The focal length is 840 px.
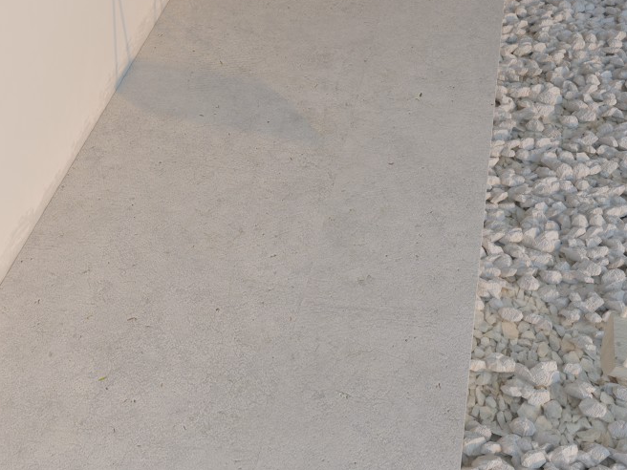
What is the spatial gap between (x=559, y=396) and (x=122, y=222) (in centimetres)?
112

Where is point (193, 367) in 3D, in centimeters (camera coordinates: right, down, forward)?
(-26, 28, 179)

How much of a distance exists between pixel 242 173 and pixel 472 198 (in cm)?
61

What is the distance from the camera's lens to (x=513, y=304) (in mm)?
2077

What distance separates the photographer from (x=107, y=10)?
7.55 ft

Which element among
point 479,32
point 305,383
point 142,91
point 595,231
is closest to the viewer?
point 305,383

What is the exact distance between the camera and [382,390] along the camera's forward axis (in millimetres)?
1792

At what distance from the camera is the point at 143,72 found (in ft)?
8.35

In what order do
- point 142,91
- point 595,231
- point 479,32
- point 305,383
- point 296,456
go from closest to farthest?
point 296,456 → point 305,383 → point 595,231 → point 142,91 → point 479,32

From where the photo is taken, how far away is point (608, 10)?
3062 mm

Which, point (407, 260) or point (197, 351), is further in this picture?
point (407, 260)

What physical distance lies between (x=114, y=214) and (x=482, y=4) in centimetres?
156

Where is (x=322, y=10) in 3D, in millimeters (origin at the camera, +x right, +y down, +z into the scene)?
(28, -730, 2867)

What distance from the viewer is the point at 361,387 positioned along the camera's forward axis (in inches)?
70.6

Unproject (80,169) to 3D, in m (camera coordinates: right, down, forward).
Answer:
(-0.61, -0.17, 2.21)

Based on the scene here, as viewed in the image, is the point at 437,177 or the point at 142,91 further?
the point at 142,91

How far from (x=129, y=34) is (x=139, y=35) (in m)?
0.09

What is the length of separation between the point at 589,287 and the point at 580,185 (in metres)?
0.35

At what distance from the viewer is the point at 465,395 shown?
5.91 feet

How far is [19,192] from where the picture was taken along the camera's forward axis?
76.3 inches

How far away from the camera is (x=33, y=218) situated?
2.04 m

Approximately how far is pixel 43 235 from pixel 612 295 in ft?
4.58
